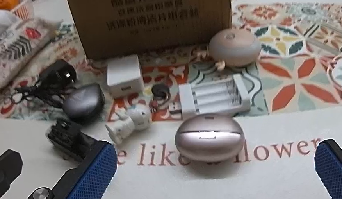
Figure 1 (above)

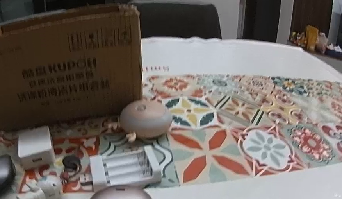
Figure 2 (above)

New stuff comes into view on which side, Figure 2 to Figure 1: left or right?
left
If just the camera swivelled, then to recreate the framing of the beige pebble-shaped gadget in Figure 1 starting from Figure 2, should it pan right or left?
left
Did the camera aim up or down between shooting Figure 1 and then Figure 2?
up
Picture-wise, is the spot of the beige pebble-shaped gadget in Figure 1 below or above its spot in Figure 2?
above
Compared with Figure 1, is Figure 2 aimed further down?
no
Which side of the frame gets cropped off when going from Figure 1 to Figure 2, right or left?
left
